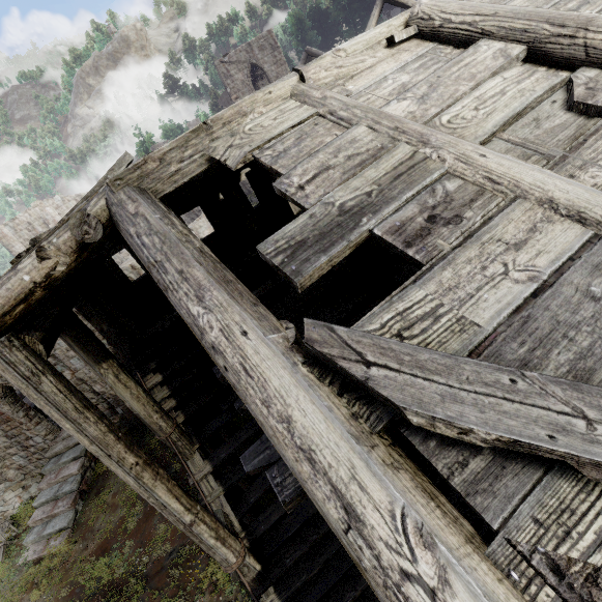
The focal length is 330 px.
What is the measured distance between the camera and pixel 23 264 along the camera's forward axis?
3.67 metres

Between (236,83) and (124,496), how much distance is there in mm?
33736

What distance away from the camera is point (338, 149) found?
11.2 feet

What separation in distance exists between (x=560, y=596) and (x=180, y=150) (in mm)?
4558

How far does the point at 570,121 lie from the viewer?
3080 mm

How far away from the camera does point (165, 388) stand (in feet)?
26.7

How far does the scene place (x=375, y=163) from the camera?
3177 millimetres

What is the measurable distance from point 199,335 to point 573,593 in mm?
2504

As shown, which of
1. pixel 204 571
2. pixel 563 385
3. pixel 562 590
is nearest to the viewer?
pixel 562 590

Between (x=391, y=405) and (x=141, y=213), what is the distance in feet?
9.82

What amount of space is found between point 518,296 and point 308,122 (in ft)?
9.77

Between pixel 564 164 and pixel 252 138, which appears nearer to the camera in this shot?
pixel 564 164

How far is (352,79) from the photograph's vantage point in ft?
14.0

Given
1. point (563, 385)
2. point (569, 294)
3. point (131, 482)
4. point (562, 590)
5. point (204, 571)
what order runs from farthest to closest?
1. point (204, 571)
2. point (131, 482)
3. point (569, 294)
4. point (563, 385)
5. point (562, 590)

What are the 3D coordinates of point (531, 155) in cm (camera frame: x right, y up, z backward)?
(203, 127, -292)

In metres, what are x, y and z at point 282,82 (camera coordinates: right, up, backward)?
(-0.22, 2.64, -4.12)

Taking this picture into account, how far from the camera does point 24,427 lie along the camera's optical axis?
17.3 metres

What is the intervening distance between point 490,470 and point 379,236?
1.79 meters

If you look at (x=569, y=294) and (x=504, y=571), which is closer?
(x=504, y=571)

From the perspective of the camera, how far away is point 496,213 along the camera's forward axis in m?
2.57

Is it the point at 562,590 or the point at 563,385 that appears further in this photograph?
the point at 563,385

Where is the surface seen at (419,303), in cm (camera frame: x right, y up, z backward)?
(81, -2, -225)

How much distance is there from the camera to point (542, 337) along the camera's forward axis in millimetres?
1955
